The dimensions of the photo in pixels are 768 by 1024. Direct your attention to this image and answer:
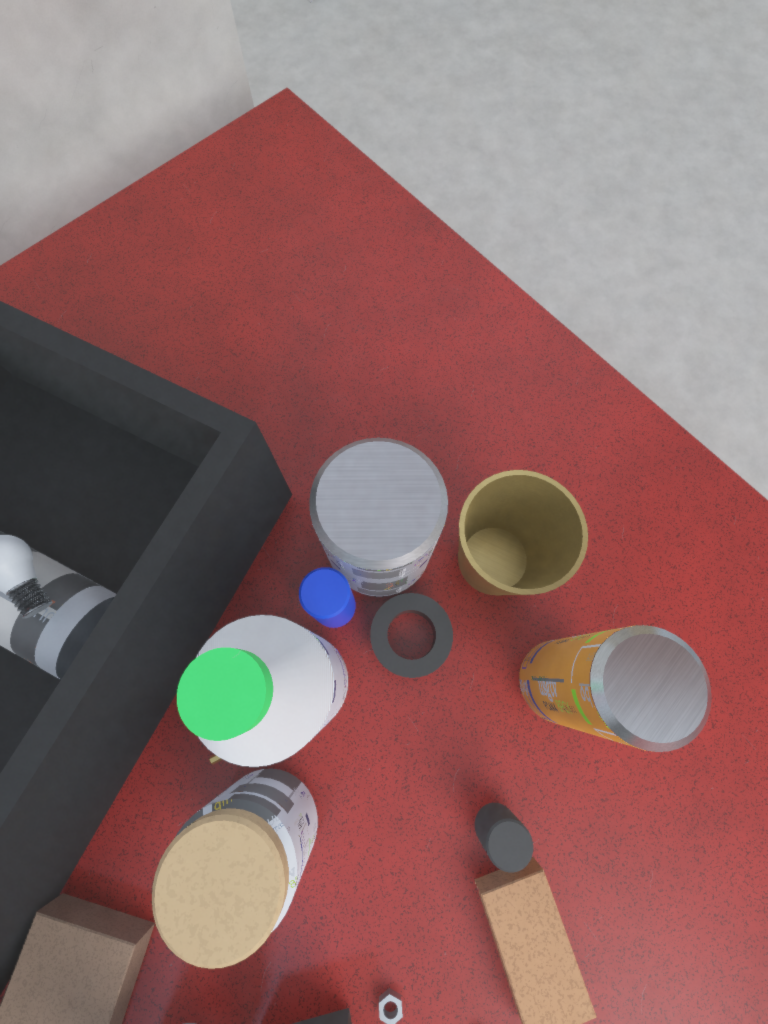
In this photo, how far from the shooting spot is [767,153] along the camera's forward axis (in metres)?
1.551

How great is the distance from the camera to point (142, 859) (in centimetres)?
32.6

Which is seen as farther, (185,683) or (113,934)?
(113,934)

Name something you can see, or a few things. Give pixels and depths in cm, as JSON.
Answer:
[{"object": "cup", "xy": [520, 535], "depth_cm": 37.6}]

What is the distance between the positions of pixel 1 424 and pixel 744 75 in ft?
7.469

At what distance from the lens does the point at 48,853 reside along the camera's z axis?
28.0cm

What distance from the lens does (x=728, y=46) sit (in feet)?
5.507

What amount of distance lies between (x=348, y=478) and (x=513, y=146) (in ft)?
5.581

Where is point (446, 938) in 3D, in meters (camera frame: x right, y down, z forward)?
(0.037, 0.254, 0.315)

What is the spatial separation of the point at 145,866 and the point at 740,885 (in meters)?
0.365

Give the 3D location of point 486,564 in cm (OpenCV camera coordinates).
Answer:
(7.3, 3.7, 37.6)

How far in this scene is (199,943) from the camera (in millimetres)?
222

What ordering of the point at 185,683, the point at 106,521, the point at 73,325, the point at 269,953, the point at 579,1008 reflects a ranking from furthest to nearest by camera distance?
the point at 73,325 > the point at 106,521 > the point at 269,953 > the point at 579,1008 > the point at 185,683

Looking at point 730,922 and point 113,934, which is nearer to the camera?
point 113,934

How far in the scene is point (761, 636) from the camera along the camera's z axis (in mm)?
366

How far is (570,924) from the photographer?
0.317 meters

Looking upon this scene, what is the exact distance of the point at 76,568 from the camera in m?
0.375

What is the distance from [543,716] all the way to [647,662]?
12.1cm
